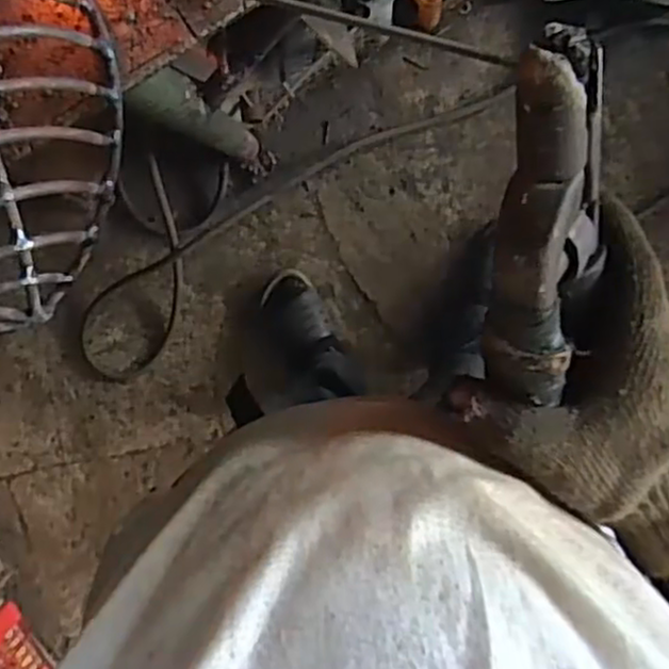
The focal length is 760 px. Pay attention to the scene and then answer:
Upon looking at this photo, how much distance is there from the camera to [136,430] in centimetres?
131.5

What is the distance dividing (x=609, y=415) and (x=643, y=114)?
1012mm

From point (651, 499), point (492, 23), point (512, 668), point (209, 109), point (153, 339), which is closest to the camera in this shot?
point (512, 668)

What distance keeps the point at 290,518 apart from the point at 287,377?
0.986 m

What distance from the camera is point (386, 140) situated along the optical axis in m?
1.195

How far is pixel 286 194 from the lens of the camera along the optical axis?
1221mm

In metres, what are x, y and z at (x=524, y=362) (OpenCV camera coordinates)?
(0.076, 0.009, 0.316)

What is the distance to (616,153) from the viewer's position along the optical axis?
1.227 meters

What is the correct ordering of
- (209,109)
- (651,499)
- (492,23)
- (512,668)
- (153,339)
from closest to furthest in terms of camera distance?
(512,668)
(651,499)
(209,109)
(492,23)
(153,339)

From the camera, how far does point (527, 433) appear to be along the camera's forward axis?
0.333 metres

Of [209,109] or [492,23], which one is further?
[492,23]

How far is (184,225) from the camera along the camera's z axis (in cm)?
122.3

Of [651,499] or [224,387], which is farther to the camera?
[224,387]

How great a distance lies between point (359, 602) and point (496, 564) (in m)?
0.054

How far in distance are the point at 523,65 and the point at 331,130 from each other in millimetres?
977

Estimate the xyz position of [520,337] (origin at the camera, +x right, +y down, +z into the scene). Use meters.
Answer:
(0.074, -0.001, 0.311)

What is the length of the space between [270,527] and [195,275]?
0.983m

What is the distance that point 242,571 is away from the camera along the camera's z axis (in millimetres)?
287

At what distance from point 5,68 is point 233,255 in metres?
0.904

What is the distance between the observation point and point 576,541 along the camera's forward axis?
0.327m

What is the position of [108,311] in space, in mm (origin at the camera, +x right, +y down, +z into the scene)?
(-385, -43, 1276)

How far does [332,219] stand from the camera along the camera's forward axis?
1233 mm

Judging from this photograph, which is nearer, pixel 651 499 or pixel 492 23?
pixel 651 499
